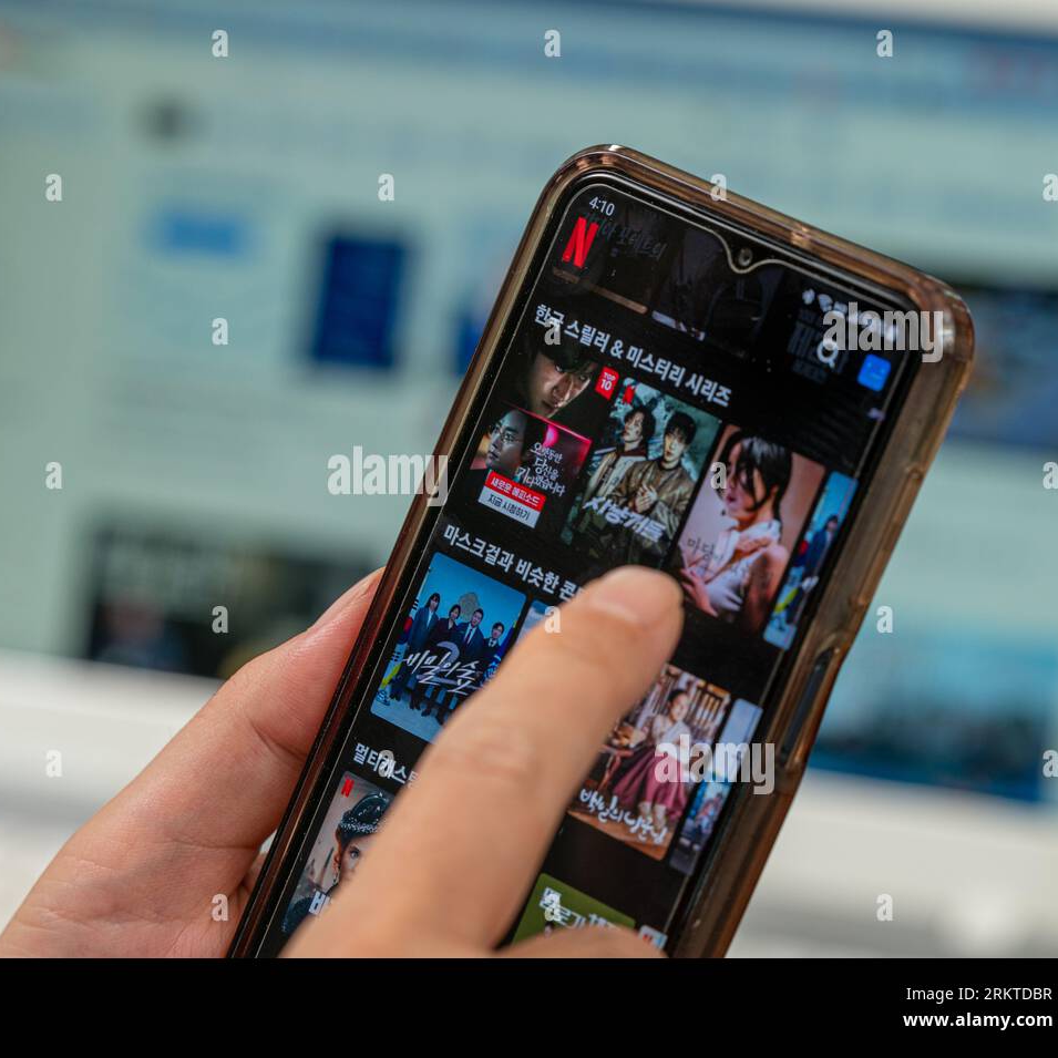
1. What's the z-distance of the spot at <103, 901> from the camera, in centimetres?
34.0 centimetres, roughly.
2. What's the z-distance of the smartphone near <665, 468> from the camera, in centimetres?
31.0 centimetres, roughly.
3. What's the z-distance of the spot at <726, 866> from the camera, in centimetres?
30.2 centimetres, roughly.
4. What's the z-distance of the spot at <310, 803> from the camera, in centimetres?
32.1 centimetres, roughly.
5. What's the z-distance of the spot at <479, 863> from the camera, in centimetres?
24.5 centimetres, roughly.
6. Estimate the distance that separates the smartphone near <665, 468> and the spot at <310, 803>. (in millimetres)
They're about 91 millimetres apart.
